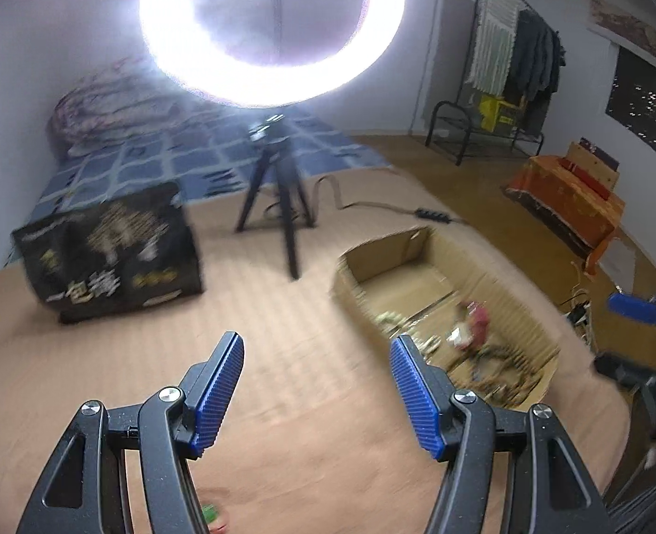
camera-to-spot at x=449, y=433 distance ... 0.064 m.
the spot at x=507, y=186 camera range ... 1.478 m.
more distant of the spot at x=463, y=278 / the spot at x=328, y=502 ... The spot at x=463, y=278.
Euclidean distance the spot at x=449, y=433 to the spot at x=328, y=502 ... 0.201 m.
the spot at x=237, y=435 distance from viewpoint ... 0.221 m.
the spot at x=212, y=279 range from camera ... 0.355 m.
